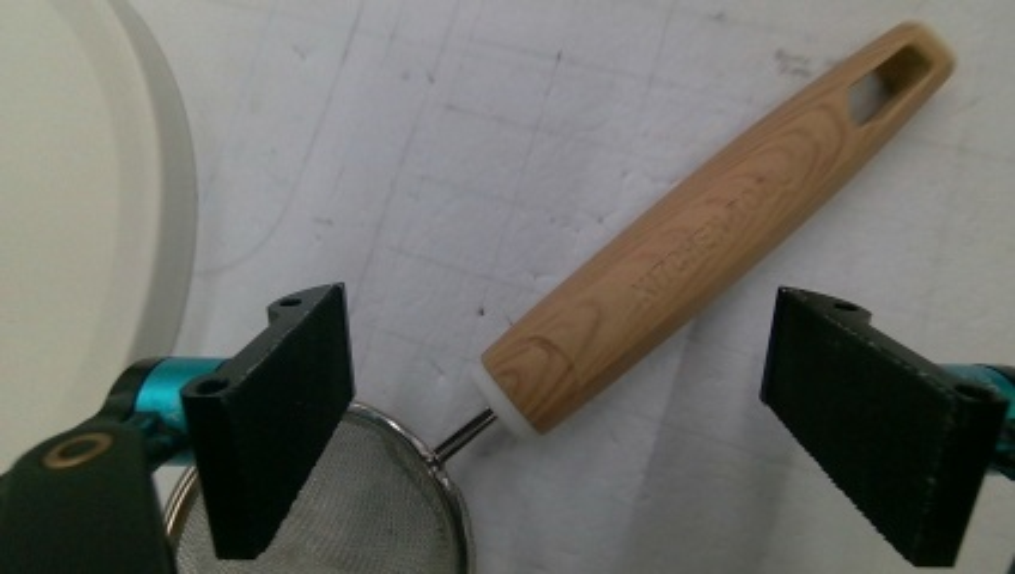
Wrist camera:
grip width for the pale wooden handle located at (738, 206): 2.2cm
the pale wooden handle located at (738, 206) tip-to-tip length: 11.7cm
